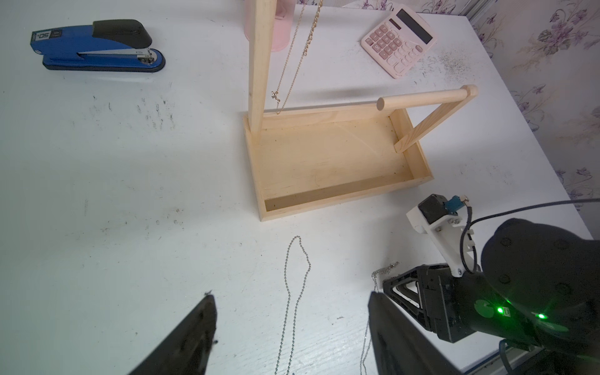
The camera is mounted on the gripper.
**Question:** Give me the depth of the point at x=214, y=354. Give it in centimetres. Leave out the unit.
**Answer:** 25.4

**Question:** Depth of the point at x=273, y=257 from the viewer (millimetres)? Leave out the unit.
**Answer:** 301

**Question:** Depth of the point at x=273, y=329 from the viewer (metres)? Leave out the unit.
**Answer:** 0.275

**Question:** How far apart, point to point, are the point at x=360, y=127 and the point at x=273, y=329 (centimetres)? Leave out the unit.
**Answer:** 34.3

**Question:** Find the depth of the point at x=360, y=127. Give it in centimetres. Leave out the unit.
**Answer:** 40.2

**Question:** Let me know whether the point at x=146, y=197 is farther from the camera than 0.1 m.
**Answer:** yes

